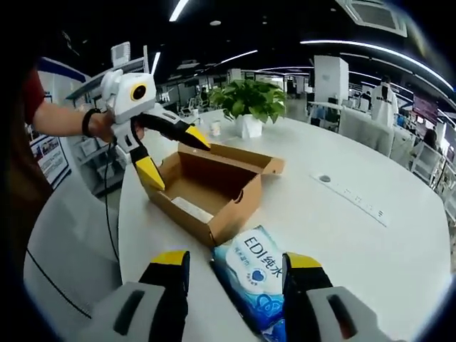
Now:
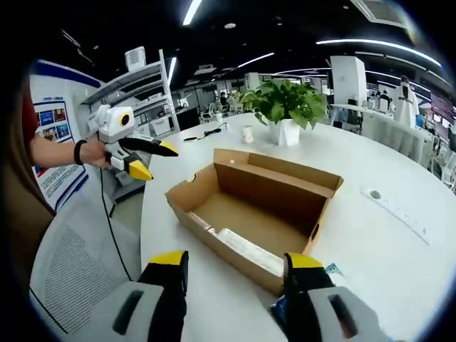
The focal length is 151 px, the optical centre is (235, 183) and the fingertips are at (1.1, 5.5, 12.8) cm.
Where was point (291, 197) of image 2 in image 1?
[233, 176]
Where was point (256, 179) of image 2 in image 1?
[209, 163]
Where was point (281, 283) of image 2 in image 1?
[208, 231]
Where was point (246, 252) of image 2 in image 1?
[187, 210]
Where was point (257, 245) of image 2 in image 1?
[197, 206]
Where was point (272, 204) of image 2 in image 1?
[220, 183]
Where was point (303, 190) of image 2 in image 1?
[240, 169]
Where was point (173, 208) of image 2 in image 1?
[144, 187]
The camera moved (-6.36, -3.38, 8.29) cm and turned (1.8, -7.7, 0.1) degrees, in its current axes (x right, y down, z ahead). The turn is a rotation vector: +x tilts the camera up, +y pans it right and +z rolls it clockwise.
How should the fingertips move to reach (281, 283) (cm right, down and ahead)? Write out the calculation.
Same point in image 1: (208, 231)
Lens distortion: too large to triangulate
Depth ≈ 13.7 cm
Right of the camera ≈ 5.3 cm
Down from the camera ≈ 11.3 cm
From the fingertips = (right, down, depth) − fingertips = (5.3, 11.3, 13.7) − (1.1, 5.5, 12.8) = (4.2, 5.8, 0.9) cm
Would closing now pinch that exact spot? no
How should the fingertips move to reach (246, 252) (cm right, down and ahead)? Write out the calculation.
Same point in image 1: (187, 210)
Lens distortion: small
Without the rotation = (187, 210) rotated by (-1.8, 7.7, -0.1) degrees = (208, 214)
Shift in x = 208 − 246 = -38 px
Pixels from centre = 208 − 235 = -27 px
Depth = (focal length × move right − pixels from centre × move ahead) ÷ shift = (151 × (-6.36) − (-27) × 8.29) ÷ (-38) = (-960.36 − (-223.83)) ÷ (-38) = -736.53 ÷ (-38) = 19.4 cm
Right of the camera ≈ 1.5 cm
Down from the camera ≈ 9.6 cm
From the fingertips = (right, down, depth) − fingertips = (1.5, 9.6, 19.4) − (1.1, 5.5, 12.8) = (0.4, 4.1, 6.6) cm
Would closing now pinch that exact spot? no
